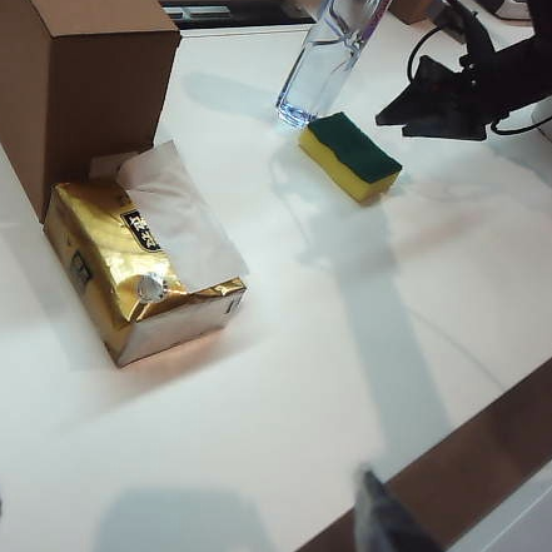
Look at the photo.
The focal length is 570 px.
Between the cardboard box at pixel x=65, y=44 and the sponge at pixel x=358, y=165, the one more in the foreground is the cardboard box.
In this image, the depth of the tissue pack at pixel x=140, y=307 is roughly 38 cm.
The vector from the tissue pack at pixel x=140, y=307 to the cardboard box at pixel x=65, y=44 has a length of 17 cm.
